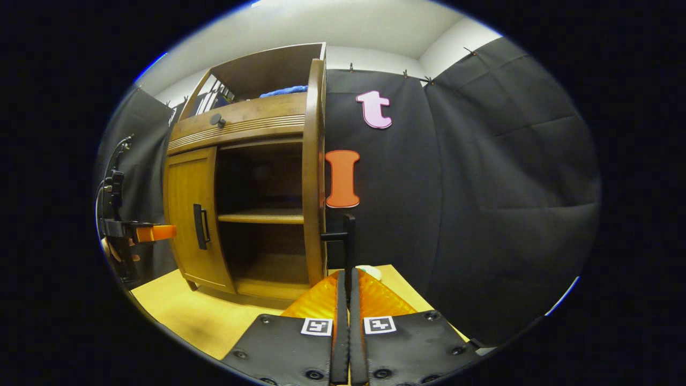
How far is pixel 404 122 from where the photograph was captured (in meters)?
0.920

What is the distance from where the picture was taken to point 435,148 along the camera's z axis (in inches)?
35.69

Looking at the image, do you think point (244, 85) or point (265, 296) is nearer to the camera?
point (265, 296)

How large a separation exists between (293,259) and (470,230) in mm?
922

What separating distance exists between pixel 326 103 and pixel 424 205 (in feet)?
2.922

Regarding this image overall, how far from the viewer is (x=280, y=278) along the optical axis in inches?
22.58

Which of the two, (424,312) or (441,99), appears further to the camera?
(441,99)

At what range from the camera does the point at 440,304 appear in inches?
30.20

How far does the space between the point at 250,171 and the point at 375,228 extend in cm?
75.8

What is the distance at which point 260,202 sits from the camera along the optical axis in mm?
792

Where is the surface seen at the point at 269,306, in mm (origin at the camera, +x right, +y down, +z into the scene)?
(-285, 475, 481)

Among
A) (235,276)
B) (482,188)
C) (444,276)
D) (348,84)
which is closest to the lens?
(235,276)

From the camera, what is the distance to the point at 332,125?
0.899 meters

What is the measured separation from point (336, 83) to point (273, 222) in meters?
1.044

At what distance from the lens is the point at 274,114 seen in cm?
40.0

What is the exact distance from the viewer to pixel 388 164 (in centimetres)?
91.9

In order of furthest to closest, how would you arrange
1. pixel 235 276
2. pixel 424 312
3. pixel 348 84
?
pixel 348 84, pixel 235 276, pixel 424 312

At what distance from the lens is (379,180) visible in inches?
36.23

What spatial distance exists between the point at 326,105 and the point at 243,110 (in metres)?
0.622

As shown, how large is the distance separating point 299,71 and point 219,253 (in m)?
1.003

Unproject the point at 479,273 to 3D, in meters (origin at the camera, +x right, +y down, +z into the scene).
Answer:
(0.687, 0.437, 0.582)

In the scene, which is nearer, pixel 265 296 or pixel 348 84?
pixel 265 296

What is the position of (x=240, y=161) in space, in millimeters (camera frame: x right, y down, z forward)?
(-469, -182, 664)
